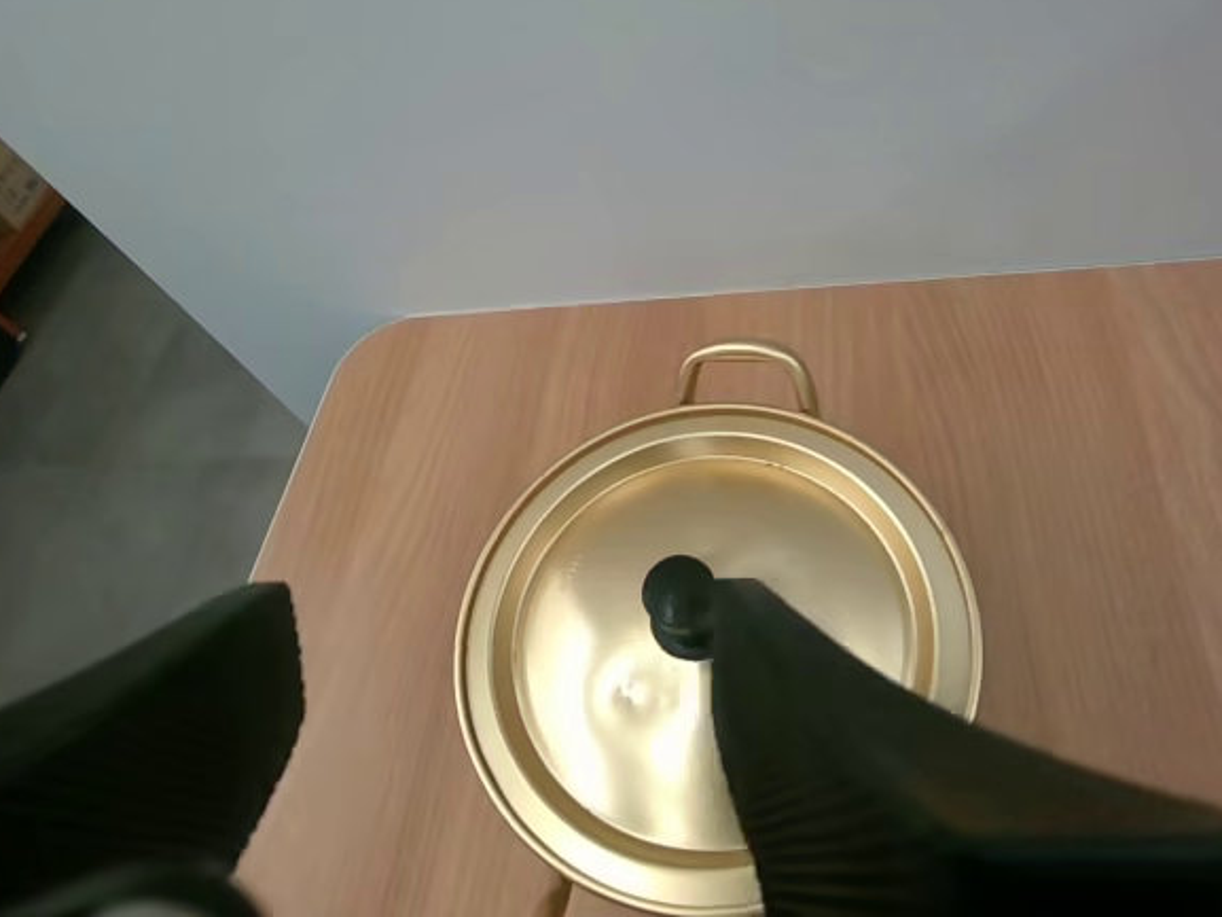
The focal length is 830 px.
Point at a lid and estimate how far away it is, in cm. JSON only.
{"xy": [585, 646], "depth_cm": 27.7}
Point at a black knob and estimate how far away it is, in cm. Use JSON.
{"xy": [678, 583], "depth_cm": 24.7}
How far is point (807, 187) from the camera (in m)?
0.381
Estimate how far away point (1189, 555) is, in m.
0.308
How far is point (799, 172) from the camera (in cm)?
37.6
